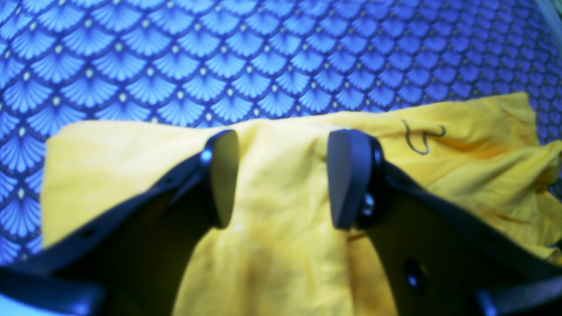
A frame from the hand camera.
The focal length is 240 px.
Of the surface at <349, 115> and the T-shirt at pixel <281, 184>, nearest the camera position is the T-shirt at pixel <281, 184>.
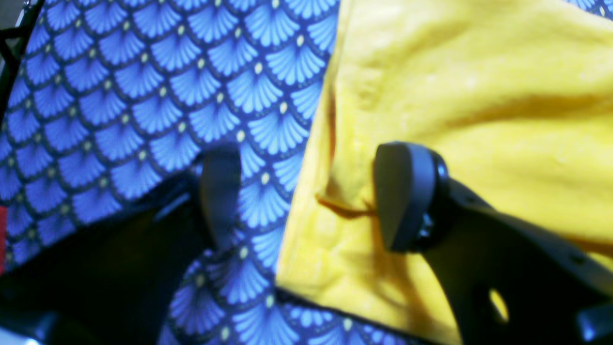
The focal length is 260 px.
Of the T-shirt at pixel <480, 95> and the surface at <232, 107>, nearest the camera position is the T-shirt at pixel <480, 95>.
